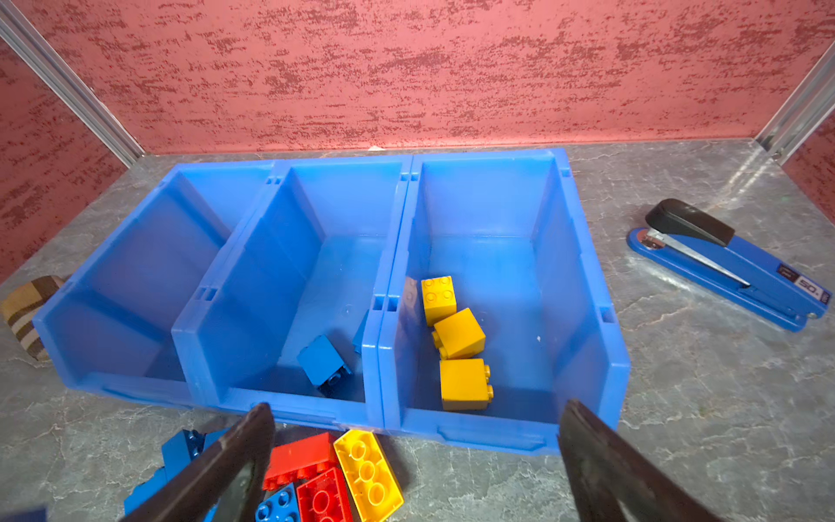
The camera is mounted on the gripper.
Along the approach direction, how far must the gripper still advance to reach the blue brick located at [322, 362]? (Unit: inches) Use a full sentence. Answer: The blue brick located at [322, 362] lies ahead of the gripper tips, along the gripper axis, by 5.5 in.
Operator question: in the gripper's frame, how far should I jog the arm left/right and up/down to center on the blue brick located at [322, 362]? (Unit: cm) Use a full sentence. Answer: It's 8.6 cm to the left and 11.8 cm down in the gripper's frame.
